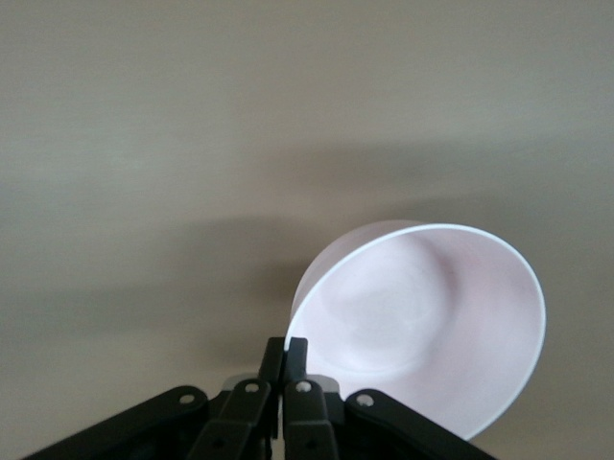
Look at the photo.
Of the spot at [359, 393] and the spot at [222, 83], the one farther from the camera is the spot at [222, 83].
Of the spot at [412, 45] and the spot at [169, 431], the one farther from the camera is the spot at [412, 45].
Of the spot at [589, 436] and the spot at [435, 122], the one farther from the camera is the spot at [589, 436].
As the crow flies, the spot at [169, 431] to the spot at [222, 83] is 8.6 inches.
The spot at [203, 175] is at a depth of 10.3 inches.
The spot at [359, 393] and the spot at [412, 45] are 9.6 inches apart.
